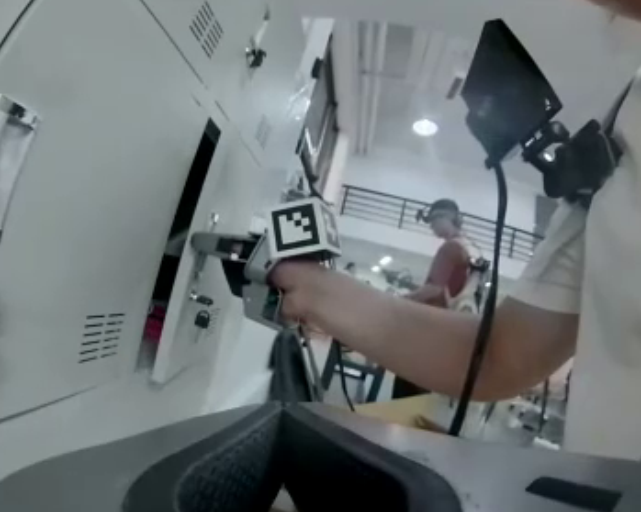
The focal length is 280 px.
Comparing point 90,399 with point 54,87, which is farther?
point 90,399

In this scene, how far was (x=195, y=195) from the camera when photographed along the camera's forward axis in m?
0.413

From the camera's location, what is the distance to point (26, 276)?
162 millimetres

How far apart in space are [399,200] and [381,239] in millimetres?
994

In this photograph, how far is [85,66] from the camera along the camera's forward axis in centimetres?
17.1

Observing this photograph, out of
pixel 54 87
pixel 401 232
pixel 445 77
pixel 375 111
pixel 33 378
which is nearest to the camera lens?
pixel 54 87

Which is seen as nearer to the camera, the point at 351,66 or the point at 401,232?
the point at 351,66

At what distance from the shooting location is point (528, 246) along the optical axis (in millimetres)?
5859

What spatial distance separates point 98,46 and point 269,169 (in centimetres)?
53.7

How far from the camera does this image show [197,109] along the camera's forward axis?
1.177ft

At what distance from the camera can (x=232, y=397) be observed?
0.708 metres

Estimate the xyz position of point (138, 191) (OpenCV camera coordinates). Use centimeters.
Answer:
(-21.7, -8.1, 28.7)

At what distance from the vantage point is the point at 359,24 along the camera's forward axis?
139.20 inches

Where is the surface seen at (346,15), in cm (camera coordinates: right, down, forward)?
(18.9, -135.7, 131.0)

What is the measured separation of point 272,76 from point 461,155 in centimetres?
641.3

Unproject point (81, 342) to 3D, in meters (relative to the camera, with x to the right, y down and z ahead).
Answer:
(-0.266, 0.098, 0.235)

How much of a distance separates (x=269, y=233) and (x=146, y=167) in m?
0.175

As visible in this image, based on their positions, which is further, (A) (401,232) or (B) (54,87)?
(A) (401,232)

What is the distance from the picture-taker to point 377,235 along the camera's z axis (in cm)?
646.3

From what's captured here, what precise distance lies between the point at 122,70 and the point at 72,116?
79 mm

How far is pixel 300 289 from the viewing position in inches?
13.05

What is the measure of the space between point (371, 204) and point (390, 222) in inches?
23.61

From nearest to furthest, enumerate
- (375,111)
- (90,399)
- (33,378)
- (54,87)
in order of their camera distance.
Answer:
(54,87)
(33,378)
(90,399)
(375,111)
